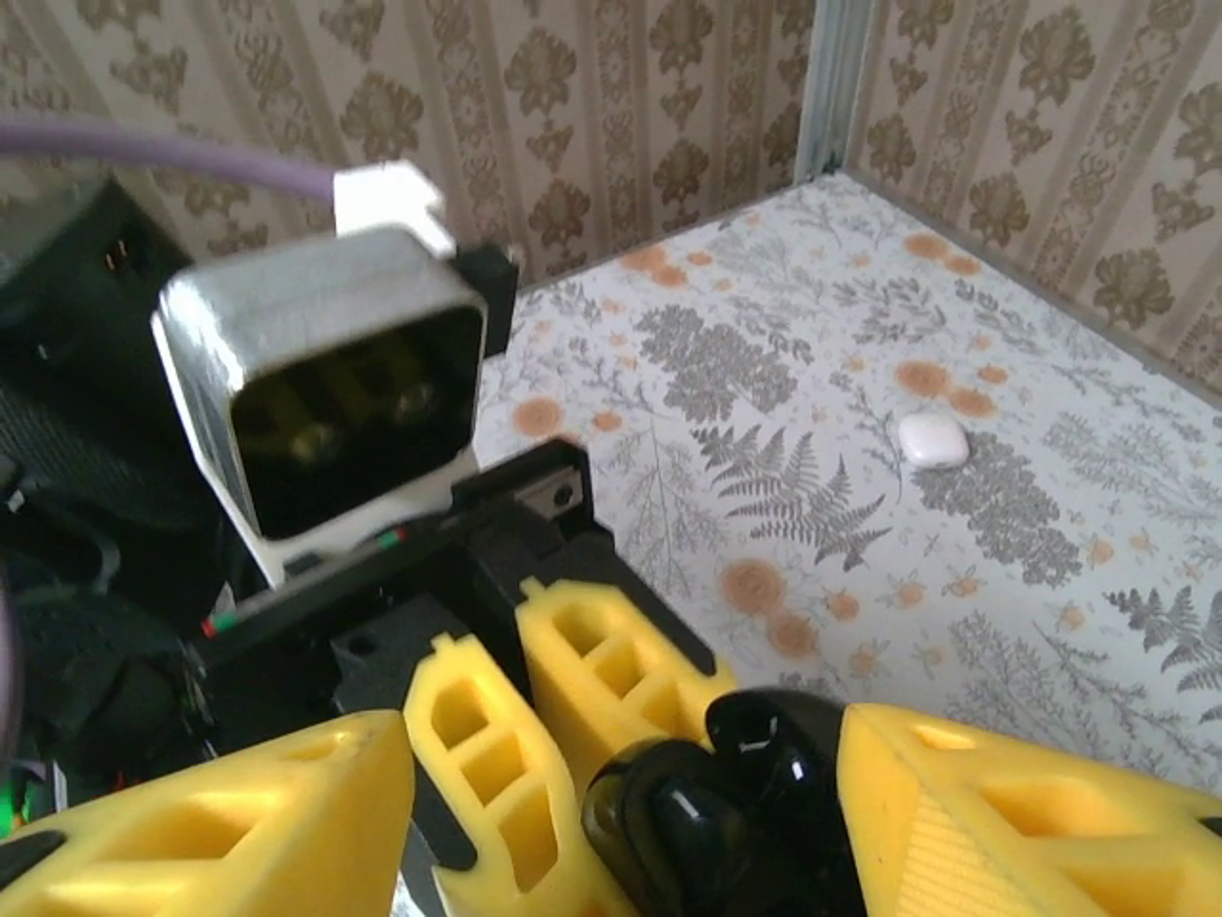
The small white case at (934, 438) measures 5cm across.
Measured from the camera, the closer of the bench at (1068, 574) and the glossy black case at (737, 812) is the glossy black case.
